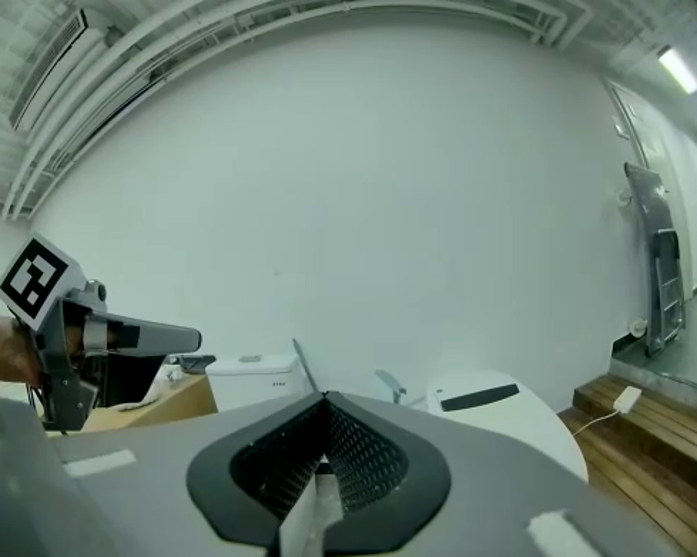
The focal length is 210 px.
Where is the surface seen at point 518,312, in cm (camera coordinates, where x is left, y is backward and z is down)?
(-73.6, -80.0, 13.9)

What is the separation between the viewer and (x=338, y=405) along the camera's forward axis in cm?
8.8

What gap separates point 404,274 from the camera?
0.823 metres

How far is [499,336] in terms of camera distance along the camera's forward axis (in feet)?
2.630

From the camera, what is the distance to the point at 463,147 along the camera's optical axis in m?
0.822

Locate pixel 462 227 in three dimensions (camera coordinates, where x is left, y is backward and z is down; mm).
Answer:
(-463, -818, -210)

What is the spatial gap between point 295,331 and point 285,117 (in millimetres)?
970

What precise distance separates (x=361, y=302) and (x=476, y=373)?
0.560 m

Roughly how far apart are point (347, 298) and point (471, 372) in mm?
605

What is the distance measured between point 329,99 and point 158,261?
1163 millimetres

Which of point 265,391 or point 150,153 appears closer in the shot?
point 265,391

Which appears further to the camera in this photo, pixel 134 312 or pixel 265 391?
pixel 134 312

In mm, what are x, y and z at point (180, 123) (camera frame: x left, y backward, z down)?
(938, -870, -914)

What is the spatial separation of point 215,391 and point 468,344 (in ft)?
3.246

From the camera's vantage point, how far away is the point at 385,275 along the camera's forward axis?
825 millimetres

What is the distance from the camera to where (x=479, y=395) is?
60.5 cm

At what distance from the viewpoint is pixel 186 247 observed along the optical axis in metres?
0.859

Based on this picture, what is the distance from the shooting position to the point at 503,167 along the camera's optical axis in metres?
0.813

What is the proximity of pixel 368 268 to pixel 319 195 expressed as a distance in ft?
1.158

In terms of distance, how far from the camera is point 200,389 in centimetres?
69.9
